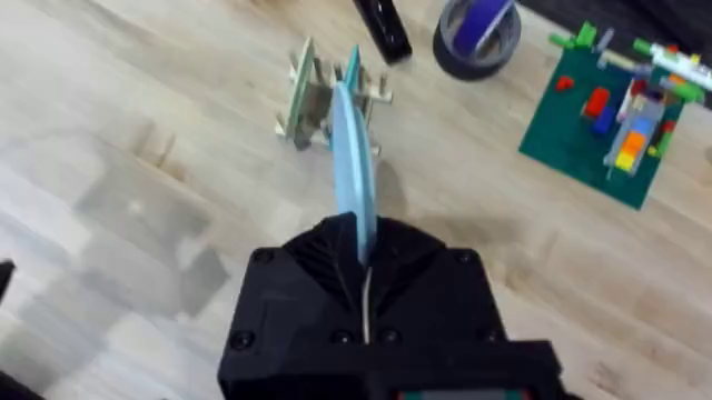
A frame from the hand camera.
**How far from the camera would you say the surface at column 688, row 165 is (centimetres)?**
Somewhere near 49.6 centimetres.

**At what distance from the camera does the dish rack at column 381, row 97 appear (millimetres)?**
488 millimetres or so.

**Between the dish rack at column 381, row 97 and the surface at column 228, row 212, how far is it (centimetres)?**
Close to 23.0 centimetres.

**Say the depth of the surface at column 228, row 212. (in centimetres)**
Approximately 48.8 centimetres.

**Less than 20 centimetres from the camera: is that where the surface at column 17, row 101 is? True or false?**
false

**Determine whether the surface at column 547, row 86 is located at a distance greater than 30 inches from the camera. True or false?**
false

